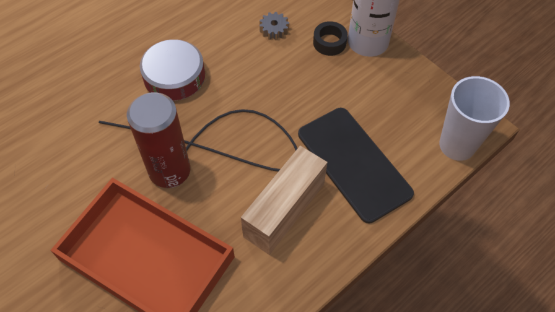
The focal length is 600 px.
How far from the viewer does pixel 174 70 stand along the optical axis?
79.4cm

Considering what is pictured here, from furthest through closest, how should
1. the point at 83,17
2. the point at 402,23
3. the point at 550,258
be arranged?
the point at 402,23 → the point at 550,258 → the point at 83,17

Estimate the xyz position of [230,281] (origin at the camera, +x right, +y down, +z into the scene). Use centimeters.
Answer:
(-5.4, 14.3, 68.3)

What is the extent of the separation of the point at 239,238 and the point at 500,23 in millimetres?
1340

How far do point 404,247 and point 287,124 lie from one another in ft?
2.325

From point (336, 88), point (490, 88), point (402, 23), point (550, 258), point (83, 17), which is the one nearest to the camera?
point (490, 88)

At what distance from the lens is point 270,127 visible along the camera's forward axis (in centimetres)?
79.0

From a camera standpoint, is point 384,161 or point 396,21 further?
point 396,21

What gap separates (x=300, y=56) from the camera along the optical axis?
33.56 inches

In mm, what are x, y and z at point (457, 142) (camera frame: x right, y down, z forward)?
(218, -17, 726)

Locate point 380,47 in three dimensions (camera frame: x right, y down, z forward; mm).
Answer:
(144, -152, 839)

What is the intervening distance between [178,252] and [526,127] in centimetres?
116.8

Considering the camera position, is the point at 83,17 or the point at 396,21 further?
the point at 396,21

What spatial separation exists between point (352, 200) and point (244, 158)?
0.484ft

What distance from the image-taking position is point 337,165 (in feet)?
2.465

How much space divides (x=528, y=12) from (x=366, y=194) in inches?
51.45

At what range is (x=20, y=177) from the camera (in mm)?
751

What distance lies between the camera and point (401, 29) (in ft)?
5.693

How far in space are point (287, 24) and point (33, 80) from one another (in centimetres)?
36.4

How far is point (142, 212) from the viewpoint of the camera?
723 millimetres

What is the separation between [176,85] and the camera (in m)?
0.783

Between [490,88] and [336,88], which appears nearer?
[490,88]

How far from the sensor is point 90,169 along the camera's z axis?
0.757m
